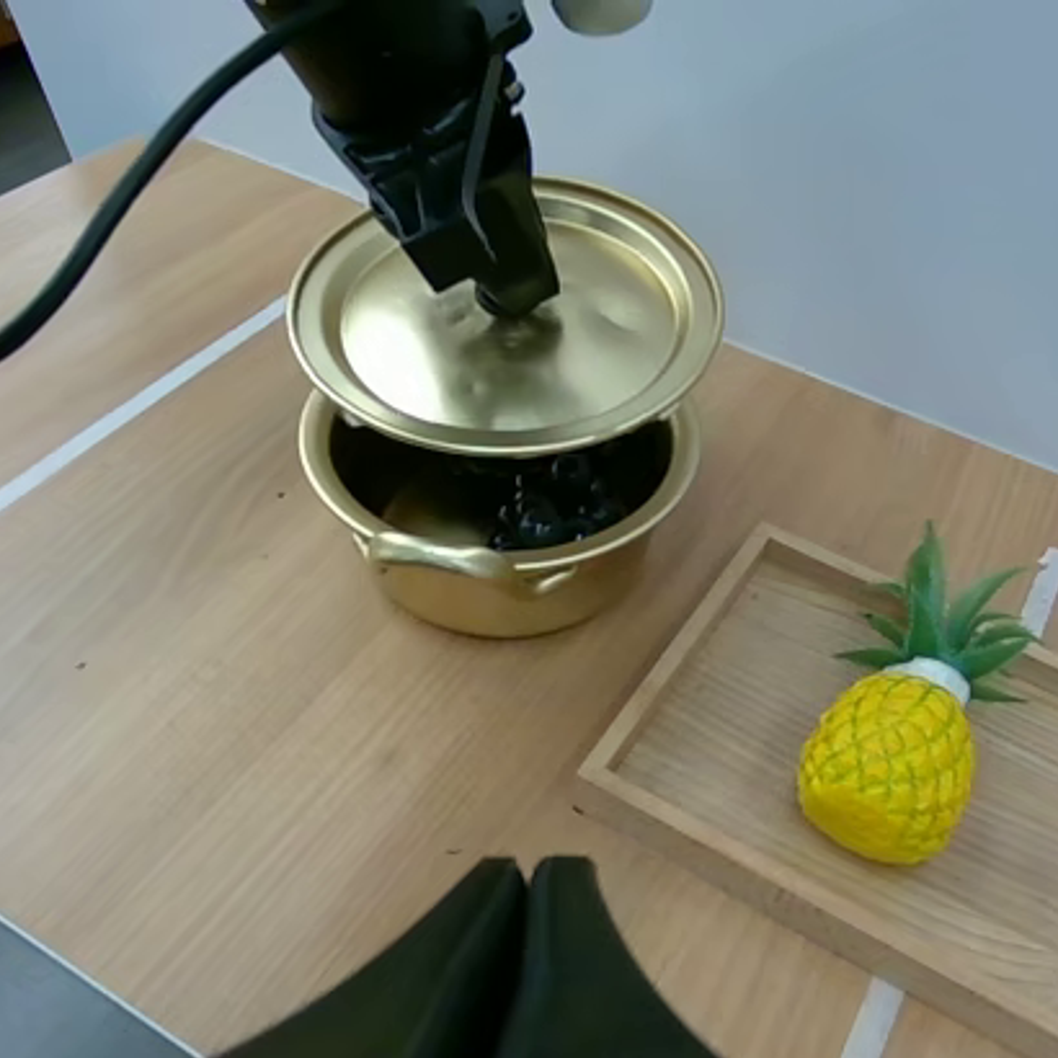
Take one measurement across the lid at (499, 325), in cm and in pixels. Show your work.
True span ≈ 16.8 cm
Edges: (305, 366), (717, 280)
Apparent span = √((717 − 305)² + (366 − 280)²) = 421 px
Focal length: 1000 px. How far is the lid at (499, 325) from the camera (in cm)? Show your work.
Distance = focal length × true span / apparent span = 1000 × 16.8 / 421 = 39.9 cm
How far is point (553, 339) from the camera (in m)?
0.39
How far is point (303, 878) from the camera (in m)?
0.36
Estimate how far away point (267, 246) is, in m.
0.61
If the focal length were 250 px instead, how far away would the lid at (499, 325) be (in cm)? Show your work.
Distance = focal length × true span / apparent span = 250 × 16.8 / 421 = 10.0 cm
